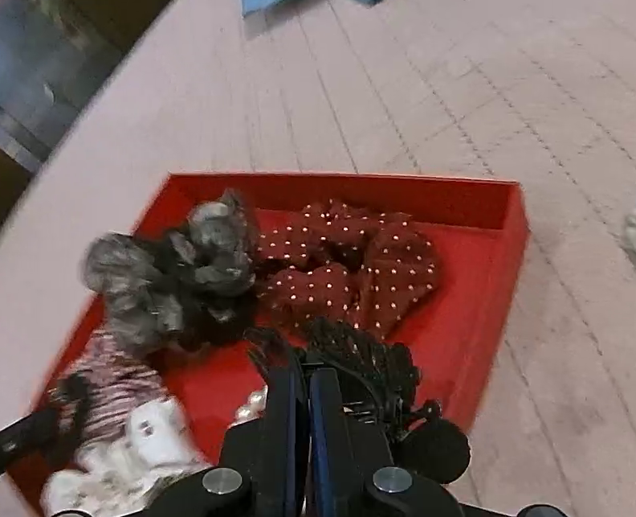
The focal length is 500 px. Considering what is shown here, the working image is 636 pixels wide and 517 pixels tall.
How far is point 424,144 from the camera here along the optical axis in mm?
277

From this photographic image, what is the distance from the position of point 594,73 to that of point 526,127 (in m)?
0.06

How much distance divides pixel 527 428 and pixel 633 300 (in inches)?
2.69

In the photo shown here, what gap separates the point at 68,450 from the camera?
0.731ft

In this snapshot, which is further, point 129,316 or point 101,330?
point 101,330

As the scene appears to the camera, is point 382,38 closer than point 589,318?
No

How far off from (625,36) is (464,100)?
0.12 metres

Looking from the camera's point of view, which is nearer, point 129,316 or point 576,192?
point 576,192

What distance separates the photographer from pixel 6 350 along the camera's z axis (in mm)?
400

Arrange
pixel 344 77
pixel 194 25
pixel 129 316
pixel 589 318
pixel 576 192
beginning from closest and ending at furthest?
pixel 589 318
pixel 576 192
pixel 129 316
pixel 344 77
pixel 194 25

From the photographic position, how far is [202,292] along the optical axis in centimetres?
23.3

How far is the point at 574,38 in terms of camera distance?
261mm

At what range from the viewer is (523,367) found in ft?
0.60

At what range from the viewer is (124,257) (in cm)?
25.4

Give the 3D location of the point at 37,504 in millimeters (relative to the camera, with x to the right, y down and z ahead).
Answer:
(-158, 142, 223)

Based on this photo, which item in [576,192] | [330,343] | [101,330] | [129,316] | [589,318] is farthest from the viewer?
[101,330]

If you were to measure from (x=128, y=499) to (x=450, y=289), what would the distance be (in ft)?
0.57

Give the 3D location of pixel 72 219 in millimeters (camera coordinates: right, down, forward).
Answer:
(-252, -40, 462)

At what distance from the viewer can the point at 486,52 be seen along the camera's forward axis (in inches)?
11.60

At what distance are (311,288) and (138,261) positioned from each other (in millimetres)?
103

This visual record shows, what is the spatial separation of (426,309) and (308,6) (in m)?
0.37

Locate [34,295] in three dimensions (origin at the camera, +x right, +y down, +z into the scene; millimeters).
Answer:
(-274, 37, 421)

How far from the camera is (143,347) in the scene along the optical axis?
0.24m
